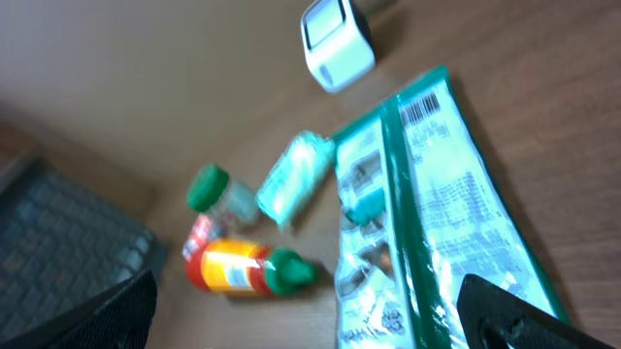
### If a tool sits on the right side of the sauce bottle near (236,268) in the camera's view and pushes it sideways, will the sauce bottle near (236,268) move away from the gripper?
yes

### Suppose we store range-from-camera for the sauce bottle near (236,268) and the pale green packet near (456,237). Which gets the maximum of the two ranges, the pale green packet near (456,237) or the sauce bottle near (236,268)?
the sauce bottle

### Would rotating the camera to the right push the pale green packet near (456,237) further from the centre of view?
no

### Of the pale green packet near (456,237) and the sauce bottle near (236,268), is the sauce bottle near (236,268) the one that isn't nearer the camera?
yes

### To help someone find the sauce bottle near (236,268), should I tell them to look left of the pale green packet near (456,237) in the image?
yes

